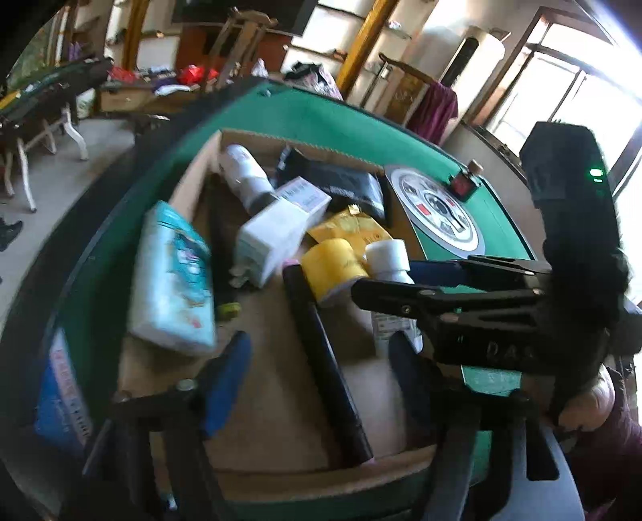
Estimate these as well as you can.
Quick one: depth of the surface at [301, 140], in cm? It's 34.1 centimeters away.
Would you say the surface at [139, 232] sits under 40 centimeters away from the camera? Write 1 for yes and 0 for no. 1
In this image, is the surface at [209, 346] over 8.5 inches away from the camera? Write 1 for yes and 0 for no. 0
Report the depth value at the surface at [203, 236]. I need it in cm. I'd estimate 17.4 centimeters.
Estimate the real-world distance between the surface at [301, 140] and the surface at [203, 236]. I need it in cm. Just about 24.9 centimeters.
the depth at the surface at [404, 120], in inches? Roughly 45.1 inches from the viewpoint.
